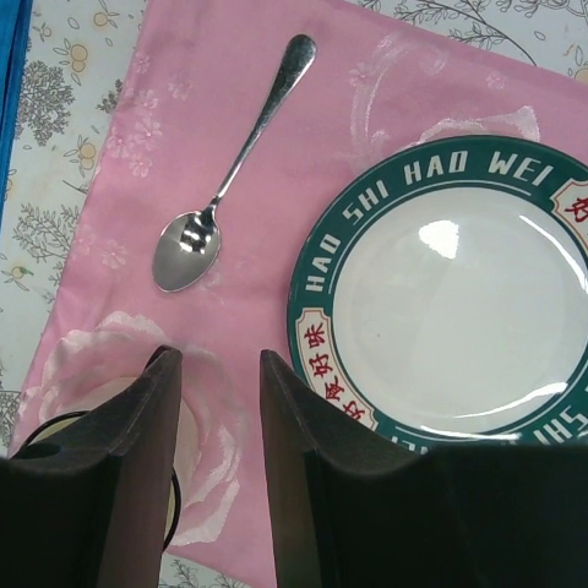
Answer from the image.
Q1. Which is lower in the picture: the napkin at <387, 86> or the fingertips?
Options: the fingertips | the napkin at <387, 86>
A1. the fingertips

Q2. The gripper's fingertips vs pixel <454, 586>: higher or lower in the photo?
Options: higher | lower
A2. higher

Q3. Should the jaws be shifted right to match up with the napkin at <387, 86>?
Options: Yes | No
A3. Yes

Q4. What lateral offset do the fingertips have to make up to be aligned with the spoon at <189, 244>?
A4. 0.020 metres to the left

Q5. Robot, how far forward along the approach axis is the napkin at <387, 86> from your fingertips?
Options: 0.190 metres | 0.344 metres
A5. 0.190 metres

